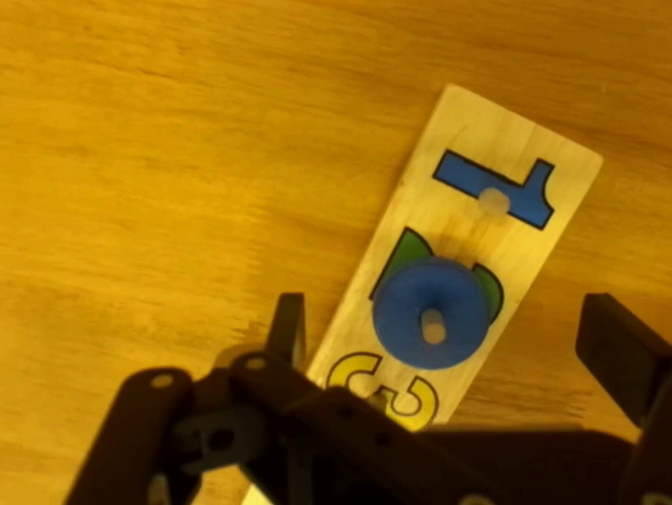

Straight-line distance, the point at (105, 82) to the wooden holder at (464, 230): 131mm.
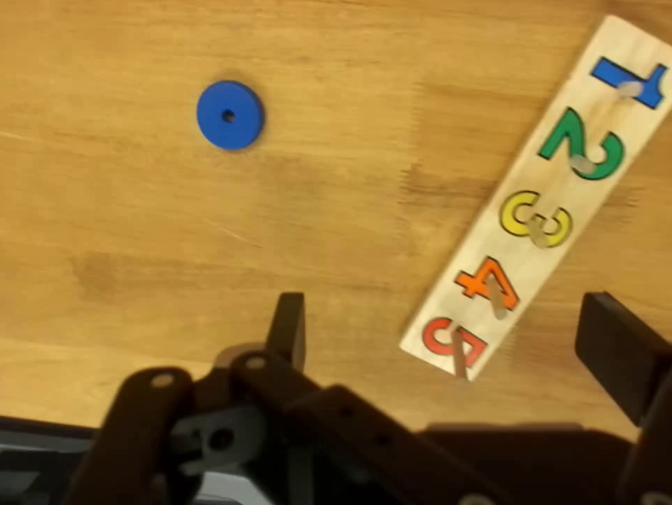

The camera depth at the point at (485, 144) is 288mm.
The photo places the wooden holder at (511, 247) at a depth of 301mm.
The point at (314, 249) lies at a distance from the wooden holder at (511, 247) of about 120mm.
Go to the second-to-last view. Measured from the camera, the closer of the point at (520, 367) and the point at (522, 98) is the point at (522, 98).
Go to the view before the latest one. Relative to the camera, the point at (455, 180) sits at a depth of 168mm.
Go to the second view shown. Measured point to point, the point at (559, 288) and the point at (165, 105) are 262mm apart.
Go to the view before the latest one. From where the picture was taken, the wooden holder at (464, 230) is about 173mm away.
